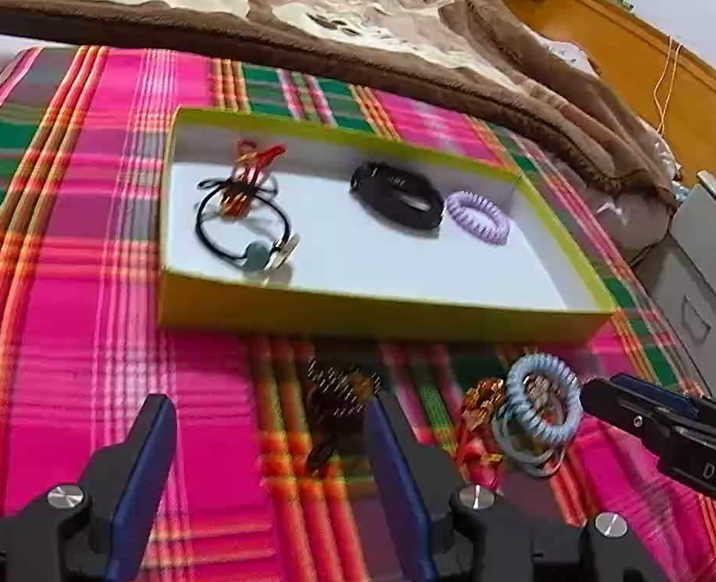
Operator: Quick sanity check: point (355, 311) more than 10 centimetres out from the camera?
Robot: Yes.
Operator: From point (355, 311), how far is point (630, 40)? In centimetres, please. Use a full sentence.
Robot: The real-world distance between point (355, 311) and point (630, 40) is approximately 172.4 centimetres.
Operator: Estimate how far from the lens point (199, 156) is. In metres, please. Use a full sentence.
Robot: The estimated depth of point (199, 156) from the camera is 0.282 metres.
